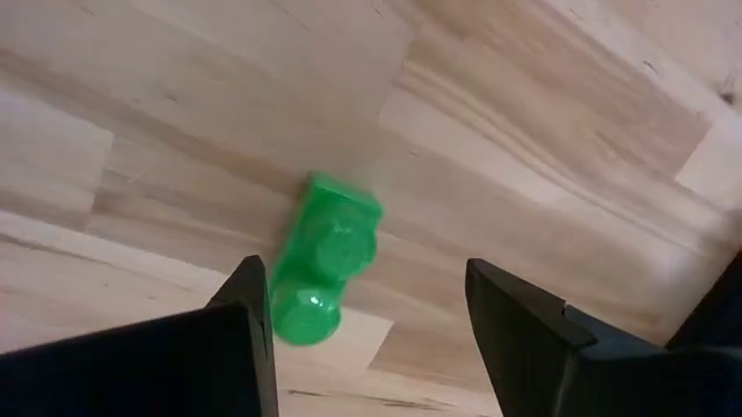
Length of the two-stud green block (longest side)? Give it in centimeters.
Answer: 7.0 centimeters.
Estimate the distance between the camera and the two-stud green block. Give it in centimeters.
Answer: 13.5 centimeters.
